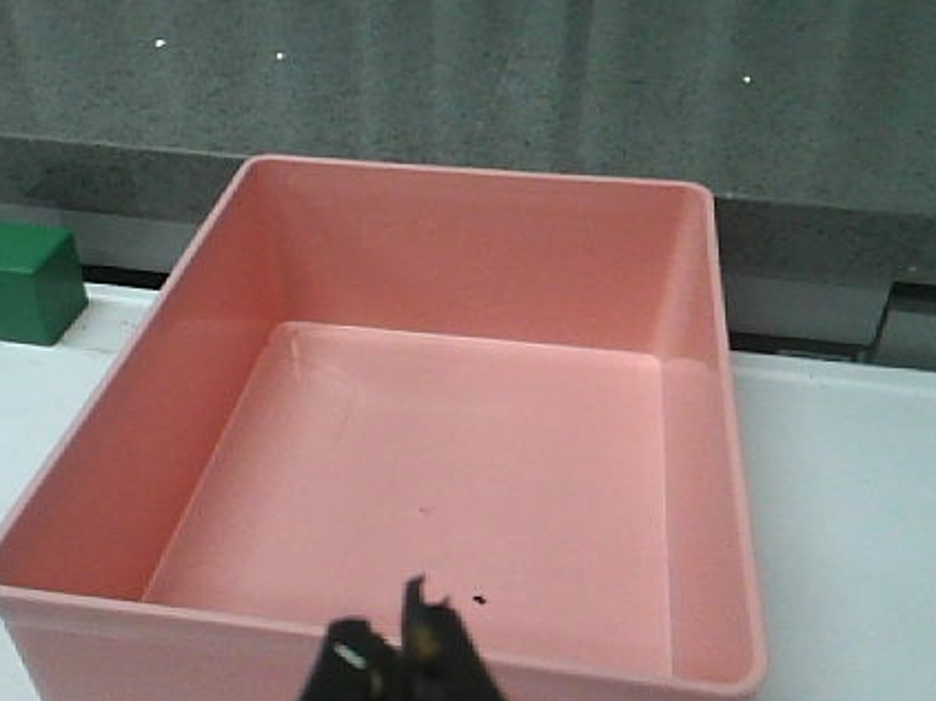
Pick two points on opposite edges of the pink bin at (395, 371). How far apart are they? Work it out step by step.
Real size ≈ 23.6 cm
Edges: (71, 428), (746, 531)
Size in pixels = √((746 − 71)² + (531 − 428)²) = 683 px
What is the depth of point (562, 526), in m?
0.491
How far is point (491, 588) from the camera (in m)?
0.462
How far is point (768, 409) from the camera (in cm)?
56.2
